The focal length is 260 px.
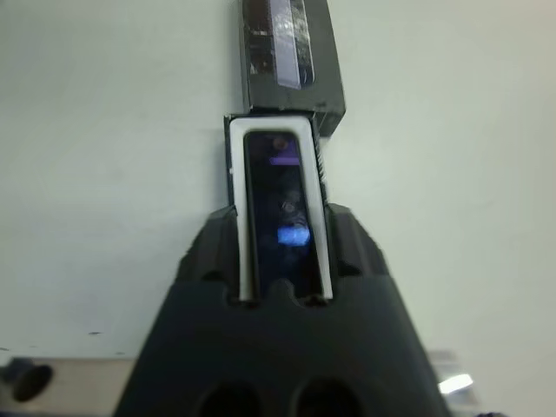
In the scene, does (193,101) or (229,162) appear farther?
(193,101)

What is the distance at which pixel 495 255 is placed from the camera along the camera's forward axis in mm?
167

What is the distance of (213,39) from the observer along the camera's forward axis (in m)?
0.168

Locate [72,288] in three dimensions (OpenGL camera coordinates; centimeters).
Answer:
(-9.9, -3.0, -11.8)

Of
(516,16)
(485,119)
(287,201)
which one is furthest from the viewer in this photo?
(516,16)

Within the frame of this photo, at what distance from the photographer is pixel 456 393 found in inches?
5.55

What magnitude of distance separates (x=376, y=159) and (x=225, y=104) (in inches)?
3.98

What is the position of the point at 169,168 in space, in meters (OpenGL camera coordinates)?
(-0.064, 0.029, -0.141)

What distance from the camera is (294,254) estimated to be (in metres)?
0.107

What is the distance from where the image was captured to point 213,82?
15.9cm

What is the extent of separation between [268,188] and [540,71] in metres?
0.289

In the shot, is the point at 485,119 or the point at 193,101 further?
the point at 485,119

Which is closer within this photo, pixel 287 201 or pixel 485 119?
pixel 287 201

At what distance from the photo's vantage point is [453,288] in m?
0.156

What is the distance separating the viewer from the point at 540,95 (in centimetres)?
21.5

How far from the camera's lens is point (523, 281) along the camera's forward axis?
0.167 m

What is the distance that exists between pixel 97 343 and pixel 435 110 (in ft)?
0.810

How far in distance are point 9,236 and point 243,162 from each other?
116 millimetres

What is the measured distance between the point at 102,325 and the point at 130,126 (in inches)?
4.08

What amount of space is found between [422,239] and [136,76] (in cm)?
19.9

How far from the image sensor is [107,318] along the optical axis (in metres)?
0.117

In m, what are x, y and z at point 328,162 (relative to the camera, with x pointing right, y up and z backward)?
(0.026, 0.038, -0.161)

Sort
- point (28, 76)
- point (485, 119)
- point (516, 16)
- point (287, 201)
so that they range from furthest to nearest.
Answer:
1. point (516, 16)
2. point (485, 119)
3. point (28, 76)
4. point (287, 201)
